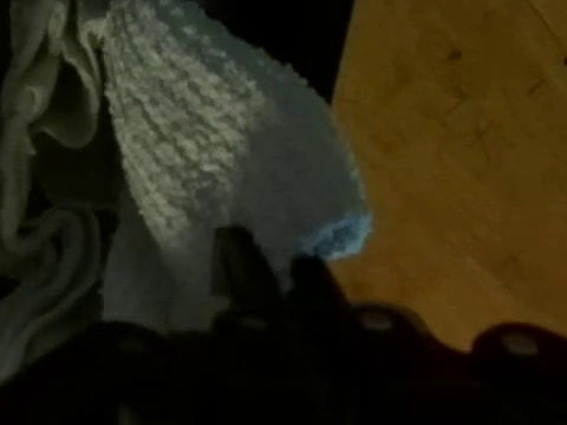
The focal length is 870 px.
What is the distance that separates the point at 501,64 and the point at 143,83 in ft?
0.68

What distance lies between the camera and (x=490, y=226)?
387mm

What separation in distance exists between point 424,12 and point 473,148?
6.2cm

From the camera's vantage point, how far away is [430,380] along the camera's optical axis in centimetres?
11.3

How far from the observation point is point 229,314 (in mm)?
131

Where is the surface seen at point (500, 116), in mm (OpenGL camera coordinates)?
(83, 38, -364)

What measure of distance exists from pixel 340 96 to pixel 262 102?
0.563ft

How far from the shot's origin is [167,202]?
0.581 feet

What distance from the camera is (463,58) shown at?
34.8cm

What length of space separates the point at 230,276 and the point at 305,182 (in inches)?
1.17

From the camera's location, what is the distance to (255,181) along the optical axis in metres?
0.17

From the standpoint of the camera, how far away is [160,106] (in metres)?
0.18

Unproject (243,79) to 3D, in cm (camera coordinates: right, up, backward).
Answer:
(-0.8, 2.7, -17.6)

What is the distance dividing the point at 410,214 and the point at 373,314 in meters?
0.24

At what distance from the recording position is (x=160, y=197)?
0.18 m

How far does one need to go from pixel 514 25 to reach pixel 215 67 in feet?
0.66

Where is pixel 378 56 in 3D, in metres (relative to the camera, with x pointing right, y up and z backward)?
(0.035, 0.060, -0.339)

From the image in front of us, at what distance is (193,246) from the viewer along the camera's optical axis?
0.17 metres
